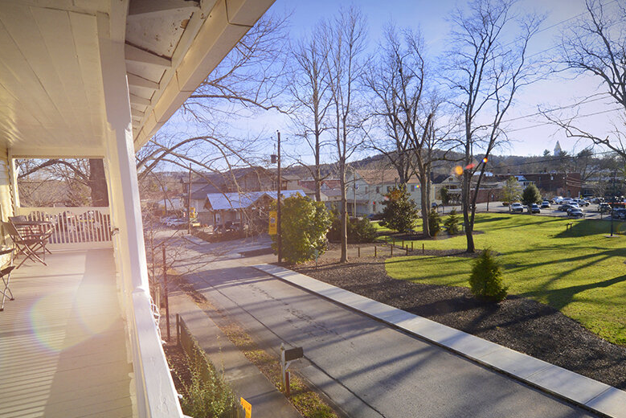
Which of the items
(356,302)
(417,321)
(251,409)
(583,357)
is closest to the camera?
(251,409)

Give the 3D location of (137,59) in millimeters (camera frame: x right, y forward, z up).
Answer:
(-1386, 3111, 1175)

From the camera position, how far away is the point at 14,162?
37.5 feet

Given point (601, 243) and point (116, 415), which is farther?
point (601, 243)

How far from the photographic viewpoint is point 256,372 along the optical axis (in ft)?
22.6

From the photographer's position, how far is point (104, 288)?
6237mm

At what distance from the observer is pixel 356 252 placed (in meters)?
20.2

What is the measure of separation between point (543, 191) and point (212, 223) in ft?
199

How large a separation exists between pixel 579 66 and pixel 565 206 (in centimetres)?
3075

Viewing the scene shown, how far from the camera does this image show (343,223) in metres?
17.8

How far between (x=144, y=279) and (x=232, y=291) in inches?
404

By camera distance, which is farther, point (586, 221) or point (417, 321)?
point (586, 221)

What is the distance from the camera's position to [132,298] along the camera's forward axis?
2.76m

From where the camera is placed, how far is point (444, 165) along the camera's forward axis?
246 feet

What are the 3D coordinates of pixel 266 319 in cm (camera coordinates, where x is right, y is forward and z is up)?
(-122, 1004, -296)

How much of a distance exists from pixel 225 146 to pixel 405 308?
6.51 m

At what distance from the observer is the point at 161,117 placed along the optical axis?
15.2 feet

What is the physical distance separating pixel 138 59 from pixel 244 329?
296 inches

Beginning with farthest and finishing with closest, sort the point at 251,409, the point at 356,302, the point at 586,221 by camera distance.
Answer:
the point at 586,221, the point at 356,302, the point at 251,409

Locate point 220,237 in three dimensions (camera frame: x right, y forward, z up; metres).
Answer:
(-6.97, 29.10, -2.25)

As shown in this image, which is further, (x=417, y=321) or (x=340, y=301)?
(x=340, y=301)

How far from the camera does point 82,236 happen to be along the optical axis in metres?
11.2

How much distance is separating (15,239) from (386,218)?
21.1 meters
